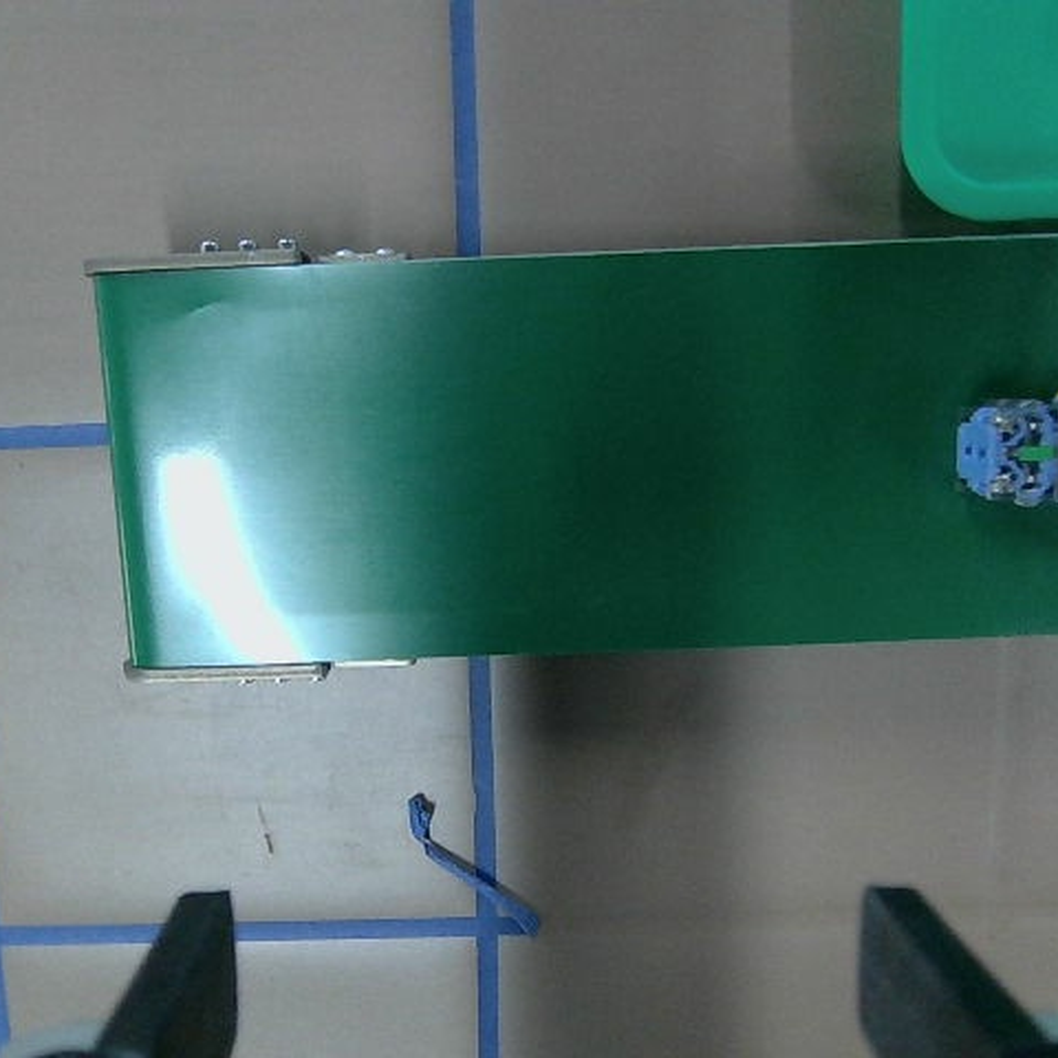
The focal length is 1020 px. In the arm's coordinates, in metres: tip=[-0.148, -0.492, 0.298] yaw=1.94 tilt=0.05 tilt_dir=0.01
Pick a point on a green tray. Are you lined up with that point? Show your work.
Green tray: pixel (1037, 100)
Where the gripper would land: (516, 592)
Error right in the image ~ 0.220 m
Error up in the image ~ 0.196 m
Image right, in the arm's axes = (cos(yaw), sin(yaw)) = (cos(1.94), sin(1.94)) = (-0.361, 0.933)
Image up, in the arm's axes = (-sin(yaw), cos(yaw)) = (-0.933, -0.361)
Move = error right * image right + error up * image up = 0.220 * (-0.361, 0.933) + 0.196 * (-0.933, -0.361) = (-0.262, 0.135) m
Goal = tip + move = (-0.148, -0.492) + (-0.262, 0.135) = (-0.410, -0.357) m
Distance to move = sqrt((-0.262)**2 + 0.135**2) = 0.295 m
Lined up (within 0.02 m)? 0.295 >= 0.02, so no
